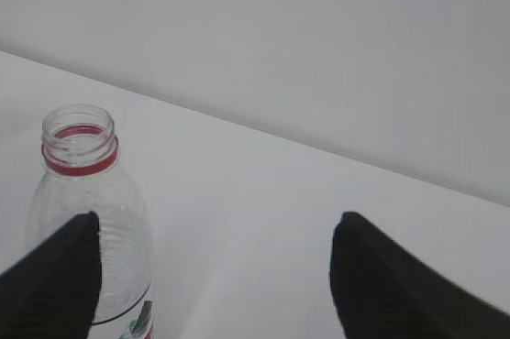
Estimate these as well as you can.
(1) What lateral correction lines the TCP up with the bottle at (84,179)? I need it in millimeters. Number only. Use signs: + is left.
Solution: 53
(2) Is the bottle at (84,179) beyond where the jaws end up after a 200 mm advance along their pointing direction? Reply YES or NO.
Solution: NO
